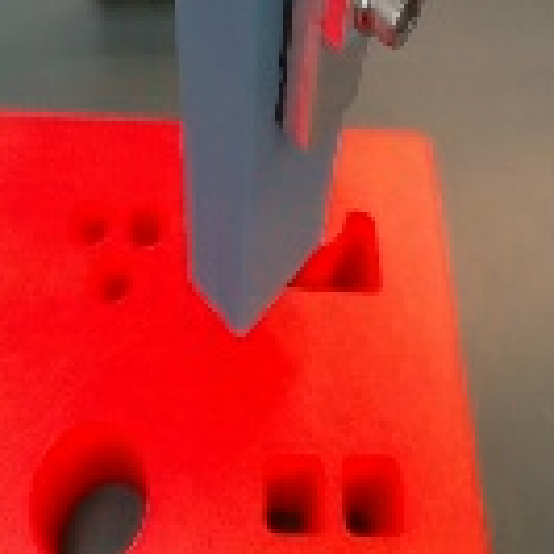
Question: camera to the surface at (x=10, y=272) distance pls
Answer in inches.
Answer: It's about 8.8 in away.

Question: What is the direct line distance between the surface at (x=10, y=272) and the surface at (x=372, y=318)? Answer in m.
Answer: About 0.127 m, straight-line.

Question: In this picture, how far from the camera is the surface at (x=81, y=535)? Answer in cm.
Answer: Estimated at 23.3 cm.

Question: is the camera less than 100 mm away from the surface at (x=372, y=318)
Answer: No.

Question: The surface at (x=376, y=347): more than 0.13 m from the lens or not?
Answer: Yes.

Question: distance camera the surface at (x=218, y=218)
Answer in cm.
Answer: 17.0 cm.

